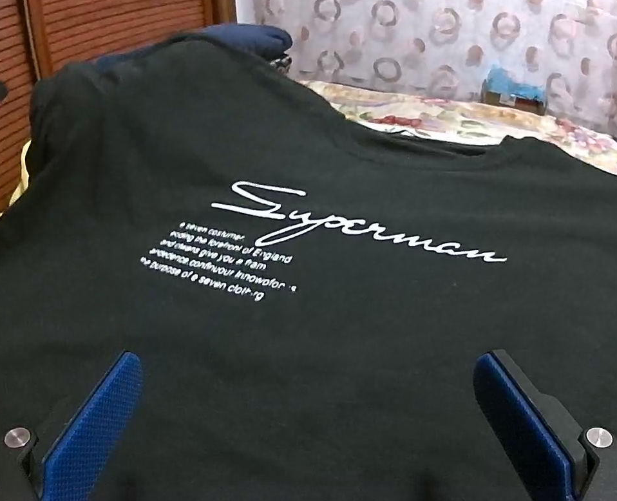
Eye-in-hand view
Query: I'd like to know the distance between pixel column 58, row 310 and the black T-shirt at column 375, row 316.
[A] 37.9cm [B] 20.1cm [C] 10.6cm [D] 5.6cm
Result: B
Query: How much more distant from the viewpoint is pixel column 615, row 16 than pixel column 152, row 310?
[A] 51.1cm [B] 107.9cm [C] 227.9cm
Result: B
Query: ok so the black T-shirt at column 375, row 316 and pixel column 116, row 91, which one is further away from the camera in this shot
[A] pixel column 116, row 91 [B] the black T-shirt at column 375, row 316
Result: A
